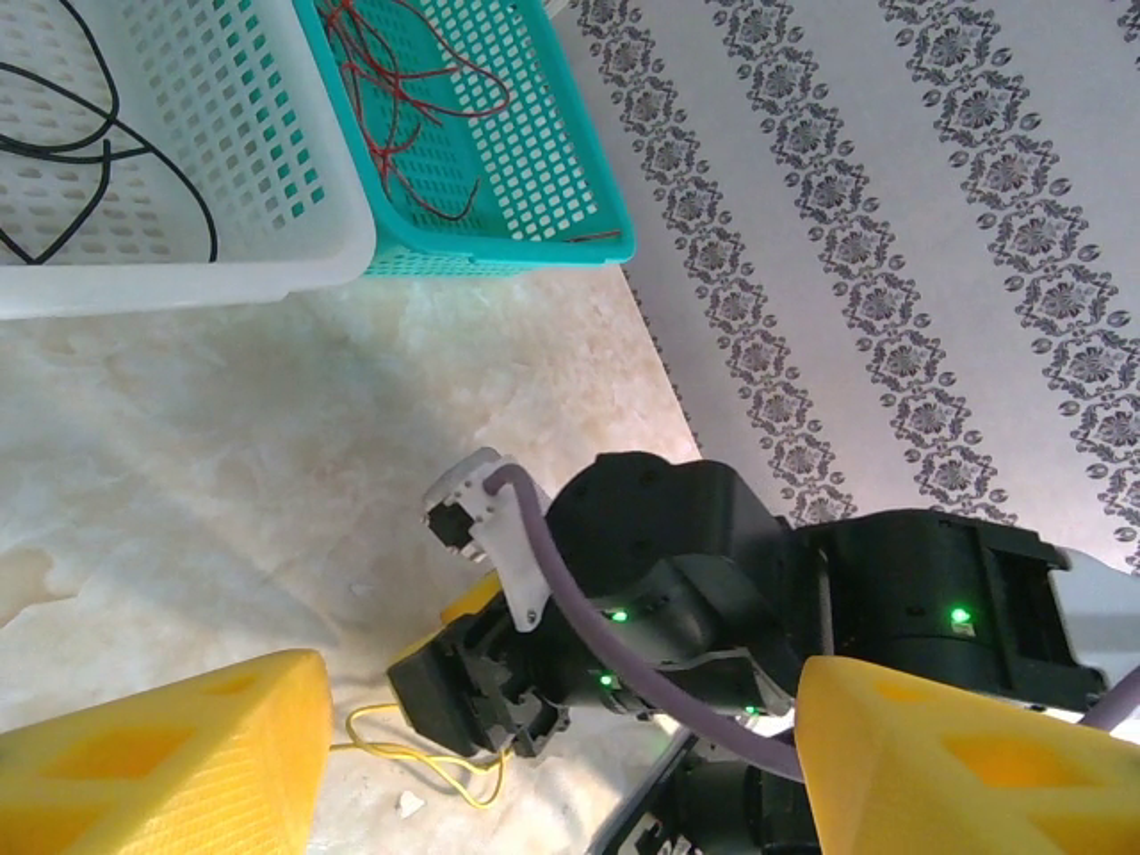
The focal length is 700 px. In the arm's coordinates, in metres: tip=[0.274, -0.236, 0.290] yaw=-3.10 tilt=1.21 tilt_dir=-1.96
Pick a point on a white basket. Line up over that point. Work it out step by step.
White basket: at (216, 75)
Going straight down, the gripper lands: left of the image
Gap right in the image ~ -0.042 m, ignoring height (the point only appears right of the landing spot because of the viewpoint)
Gap up in the image ~ 0.320 m
Image right, in the arm's axes = (cos(yaw), sin(yaw)) = (cos(-3.10), sin(-3.10)) = (-0.999, -0.042)
Image up, in the arm's axes = (-sin(yaw), cos(yaw)) = (0.042, -0.999)
Move = gap right * image right + gap up * image up = -0.042 * (-0.999, -0.042) + 0.320 * (0.042, -0.999) = (0.055, -0.318) m
New position = tip + move = (0.274, -0.236) + (0.055, -0.318) = (0.329, -0.554) m
Distance to move = sqrt(0.055**2 + (-0.318)**2) = 0.323 m
Lined up already (within 0.02 m)? 0.323 >= 0.02, so no
